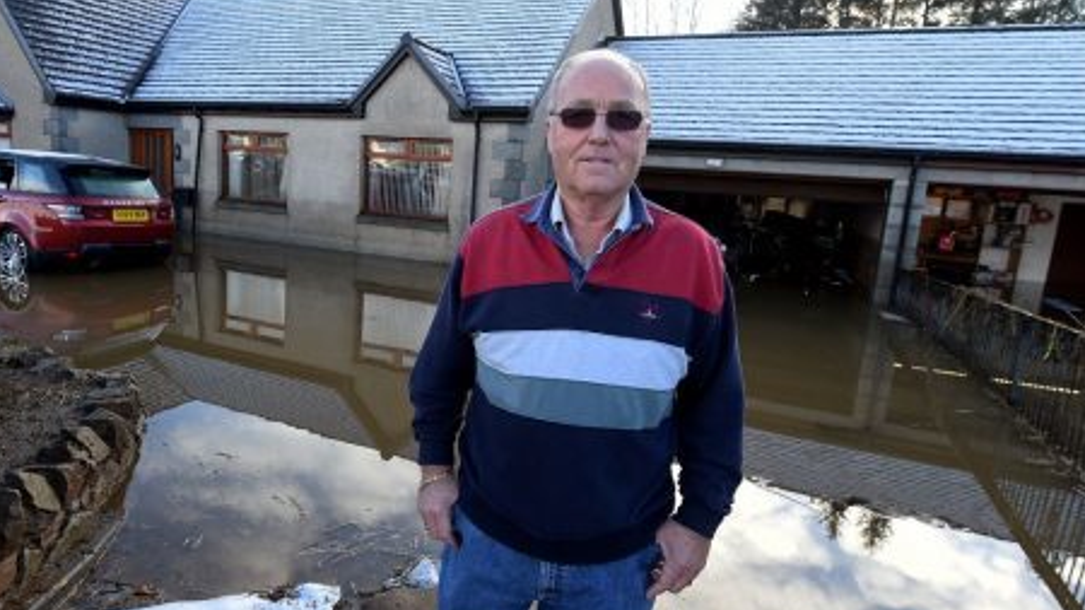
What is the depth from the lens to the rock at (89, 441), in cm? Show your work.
Edges: (73, 425), (104, 460)
Actual size across the view ~ 25.7 cm
Size in pixels = sqrt((104 - 73)**2 + (460 - 425)**2) = 47 px
Focal length ~ 740 px
Distance from the camera = focal length * actual size / size in pixels = 740 * 25.7 / 47 = 404.6 cm
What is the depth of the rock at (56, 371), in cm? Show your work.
Edges: (31, 370), (73, 367)
Actual size across the view ~ 29.7 cm
Size in pixels = sqrt((73 - 31)**2 + (370 - 367)**2) = 42 px
Distance from the camera = focal length * actual size / size in pixels = 740 * 29.7 / 42 = 523.3 cm
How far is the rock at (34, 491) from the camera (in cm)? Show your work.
Edges: (17, 469), (57, 513)
Actual size across the view ~ 27.8 cm
Size in pixels = sqrt((57 - 17)**2 + (513 - 469)**2) = 59 px
Distance from the camera = focal length * actual size / size in pixels = 740 * 27.8 / 59 = 348.7 cm
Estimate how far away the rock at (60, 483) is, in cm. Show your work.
Edges: (31, 465), (73, 510)
Actual size across the view ~ 30.2 cm
Size in pixels = sqrt((73 - 31)**2 + (510 - 465)**2) = 62 px
Distance from the camera = focal length * actual size / size in pixels = 740 * 30.2 / 62 = 360.5 cm
